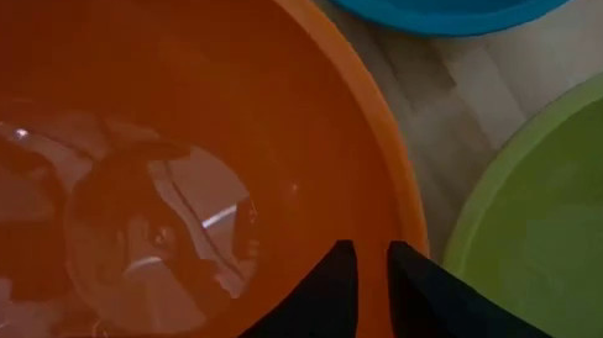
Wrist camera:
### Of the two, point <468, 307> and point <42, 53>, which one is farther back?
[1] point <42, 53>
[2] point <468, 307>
[1] point <42, 53>

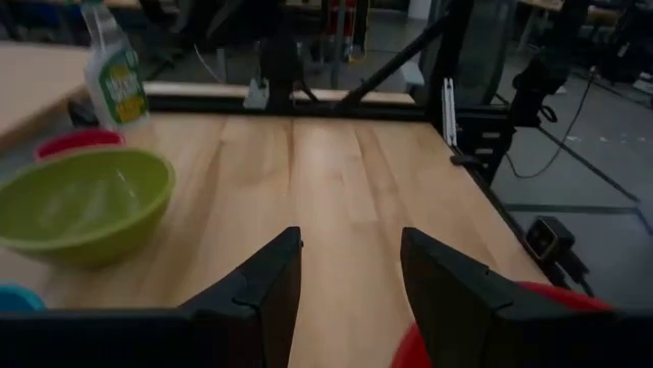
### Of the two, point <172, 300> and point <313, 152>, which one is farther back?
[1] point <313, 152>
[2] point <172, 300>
[1] point <313, 152>

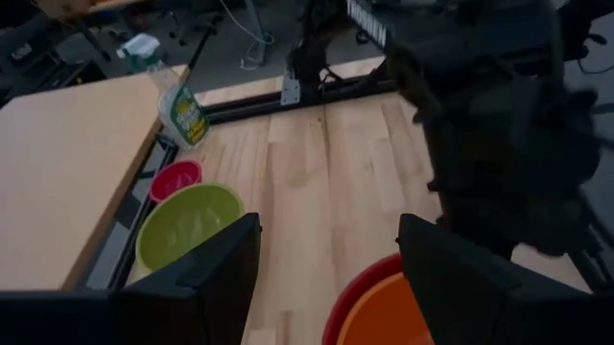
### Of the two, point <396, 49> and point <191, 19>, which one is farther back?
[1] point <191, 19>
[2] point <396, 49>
[1] point <191, 19>

